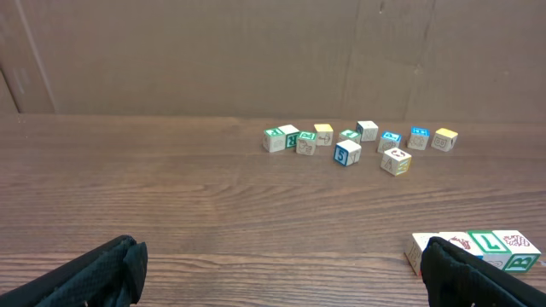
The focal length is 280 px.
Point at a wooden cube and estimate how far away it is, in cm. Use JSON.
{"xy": [397, 158], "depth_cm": 42.9}
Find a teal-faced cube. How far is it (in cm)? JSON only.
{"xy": [305, 141], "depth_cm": 47.6}
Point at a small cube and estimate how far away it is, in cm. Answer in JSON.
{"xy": [347, 150], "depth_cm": 44.6}
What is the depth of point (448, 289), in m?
0.073
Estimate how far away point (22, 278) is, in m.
0.266
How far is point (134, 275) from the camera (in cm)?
9.1
